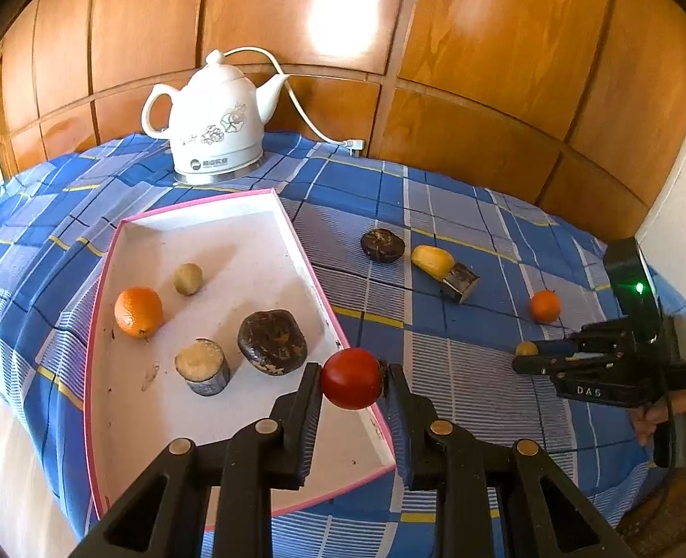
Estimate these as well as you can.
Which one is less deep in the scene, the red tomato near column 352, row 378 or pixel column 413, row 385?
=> red tomato near column 352, row 378
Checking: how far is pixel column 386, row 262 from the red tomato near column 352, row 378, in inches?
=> 7.9
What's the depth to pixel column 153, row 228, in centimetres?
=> 27.5
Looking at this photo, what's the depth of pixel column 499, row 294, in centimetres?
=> 29.8
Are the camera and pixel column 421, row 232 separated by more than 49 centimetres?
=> No.
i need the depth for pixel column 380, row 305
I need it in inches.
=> 10.1
